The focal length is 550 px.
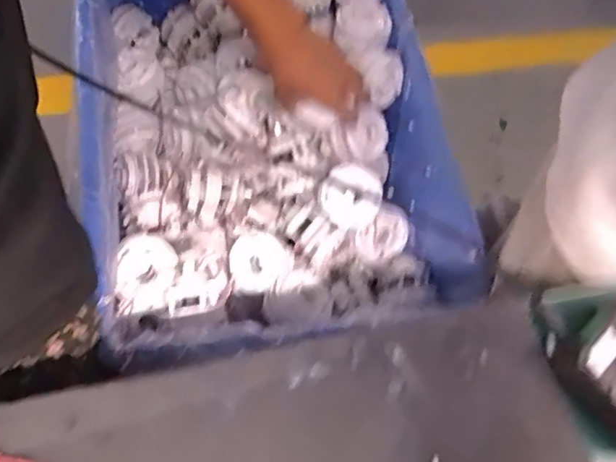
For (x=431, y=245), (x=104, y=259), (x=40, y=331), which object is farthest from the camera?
(x=431, y=245)

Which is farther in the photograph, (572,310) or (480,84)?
(480,84)

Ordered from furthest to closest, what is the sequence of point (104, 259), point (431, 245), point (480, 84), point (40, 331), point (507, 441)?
point (480, 84) → point (431, 245) → point (104, 259) → point (40, 331) → point (507, 441)

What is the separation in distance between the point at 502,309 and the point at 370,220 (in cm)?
28.4

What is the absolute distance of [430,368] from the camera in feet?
1.178

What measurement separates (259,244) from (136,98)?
0.828 ft

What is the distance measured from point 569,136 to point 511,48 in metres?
0.908

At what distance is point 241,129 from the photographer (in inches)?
24.75

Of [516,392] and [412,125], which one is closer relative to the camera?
[516,392]

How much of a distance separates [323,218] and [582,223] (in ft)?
0.990

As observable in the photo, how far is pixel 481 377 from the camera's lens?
36.4cm

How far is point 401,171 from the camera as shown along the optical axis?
0.704 metres

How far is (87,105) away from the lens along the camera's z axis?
0.565 m

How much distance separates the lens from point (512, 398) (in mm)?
361

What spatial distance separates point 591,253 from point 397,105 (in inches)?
12.78

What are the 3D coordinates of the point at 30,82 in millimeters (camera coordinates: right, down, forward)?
(-191, -103, 354)

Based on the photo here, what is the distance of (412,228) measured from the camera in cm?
70.6

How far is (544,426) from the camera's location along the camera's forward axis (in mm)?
359

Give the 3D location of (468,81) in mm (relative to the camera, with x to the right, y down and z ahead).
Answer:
(368, -352, 1323)

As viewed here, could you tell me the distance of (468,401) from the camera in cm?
35.7

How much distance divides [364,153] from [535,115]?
0.720 meters

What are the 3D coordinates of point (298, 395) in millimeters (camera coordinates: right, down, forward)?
(-7, 95, 334)

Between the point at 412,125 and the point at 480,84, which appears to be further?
the point at 480,84
